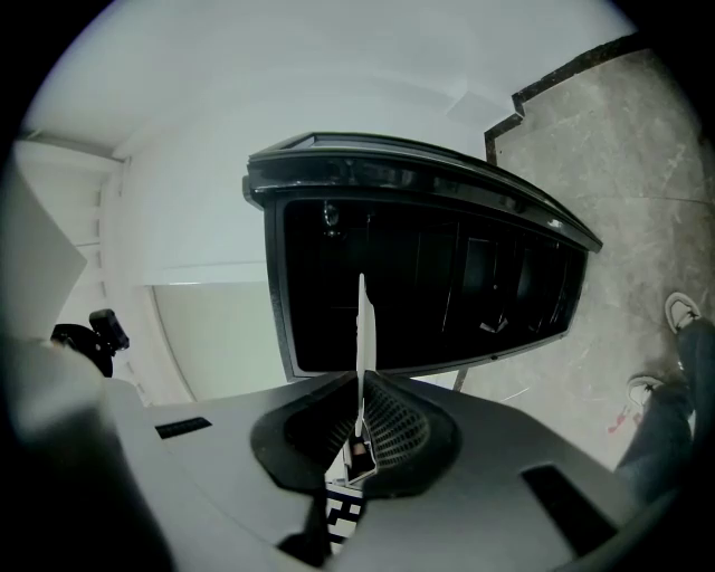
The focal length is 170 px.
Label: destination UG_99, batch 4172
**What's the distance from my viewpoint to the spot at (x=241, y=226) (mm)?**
761 mm

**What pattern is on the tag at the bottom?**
It has a blocky black and white checkered pattern.

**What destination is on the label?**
UG_99

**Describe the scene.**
A fisheye view from a gripper shows a large, glossy black open container or compartment with a dark interior. Pale walls surround it, and a grey floor is visible on the right. Part of a person's legs and light-coloured shoes can be seen at the right edge.

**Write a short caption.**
Gripper facing a dark open compartment

